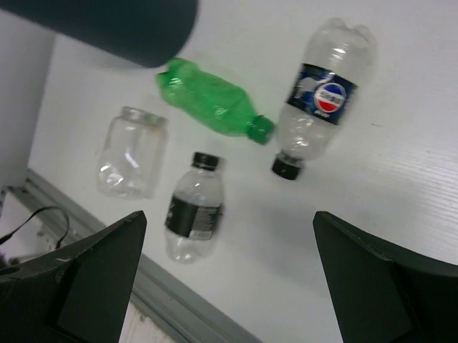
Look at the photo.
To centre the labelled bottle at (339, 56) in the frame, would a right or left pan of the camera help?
Right
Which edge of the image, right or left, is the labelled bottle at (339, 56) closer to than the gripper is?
Right
